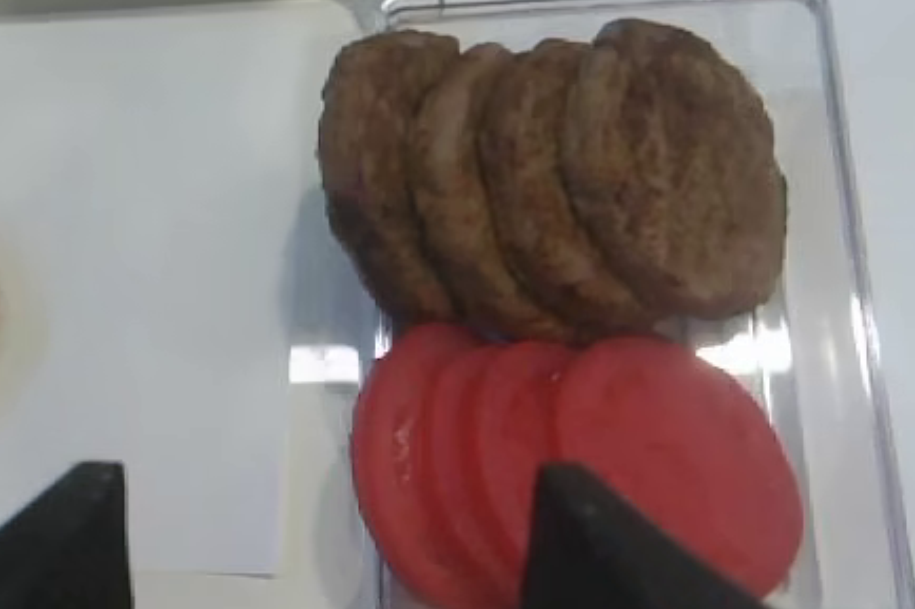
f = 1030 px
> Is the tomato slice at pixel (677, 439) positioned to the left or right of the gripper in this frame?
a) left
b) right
b
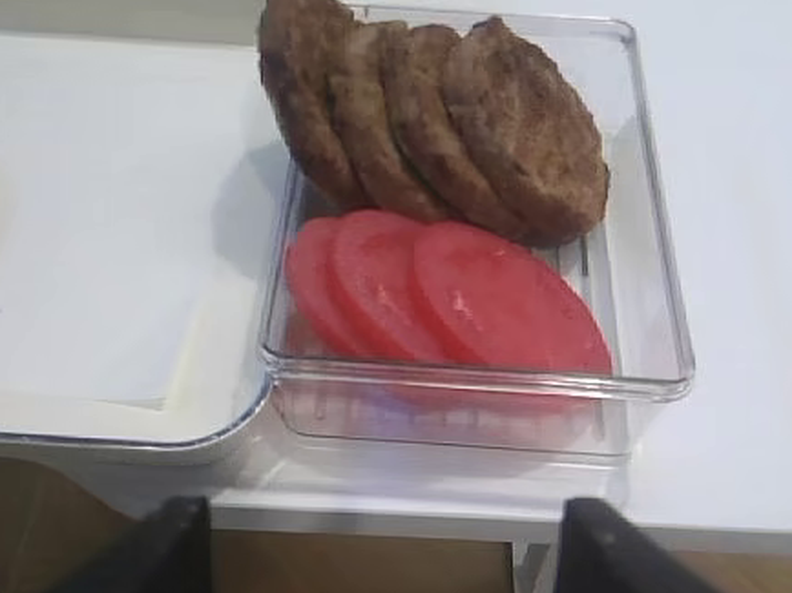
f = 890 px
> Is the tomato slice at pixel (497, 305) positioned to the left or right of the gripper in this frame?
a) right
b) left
a
